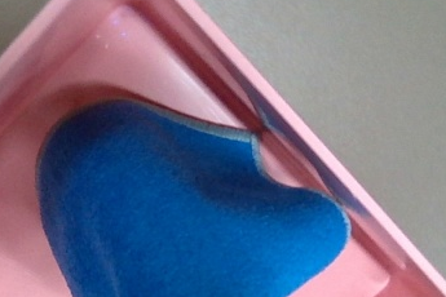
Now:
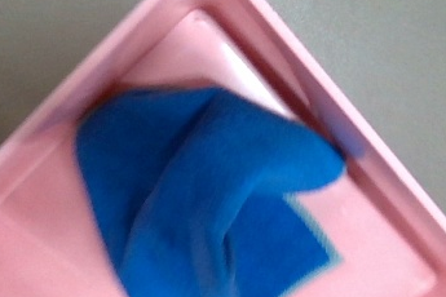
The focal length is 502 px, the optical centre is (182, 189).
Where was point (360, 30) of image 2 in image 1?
[302, 23]
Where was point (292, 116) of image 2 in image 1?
[235, 119]
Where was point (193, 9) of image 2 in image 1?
[117, 5]
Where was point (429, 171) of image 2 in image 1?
[379, 169]
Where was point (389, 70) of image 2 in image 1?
[335, 65]
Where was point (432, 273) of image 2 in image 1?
[384, 273]
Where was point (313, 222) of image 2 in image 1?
hidden
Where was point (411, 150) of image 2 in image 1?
[360, 149]
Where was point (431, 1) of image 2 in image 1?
out of view
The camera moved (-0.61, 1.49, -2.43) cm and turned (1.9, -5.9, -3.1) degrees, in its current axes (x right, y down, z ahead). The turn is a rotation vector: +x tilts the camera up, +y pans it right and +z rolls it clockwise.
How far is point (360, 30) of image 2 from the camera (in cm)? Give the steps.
Match in image 1: (302, 23)
Lens distortion: small
Without the rotation = (302, 23) rotated by (-1.9, 5.9, 3.1) degrees = (365, 45)
Disparity in y = 45 - 30 = 15 px
Pixels from centre = 45 - 189 = -144 px
Depth = (focal length * move down - pixels from centre * move ahead) / disparity = (502 * 1.49 - (-144) * (-2.43)) / 15 = (747.98 - 349.92) / 15 = 398.06 / 15 = 26.5 cm
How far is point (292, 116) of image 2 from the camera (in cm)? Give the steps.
Match in image 1: (235, 119)
Lens distortion: small
Without the rotation = (235, 119) rotated by (-1.9, 5.9, 3.1) degrees = (291, 139)
Disparity in y = 139 - 116 = 23 px
Pixels from centre = 139 - 189 = -50 px
Depth = (focal length * move down - pixels from centre * move ahead) / disparity = (502 * 1.49 - (-50) * (-2.43)) / 23 = (747.98 - 121.5) / 23 = 626.48 / 23 = 27.2 cm
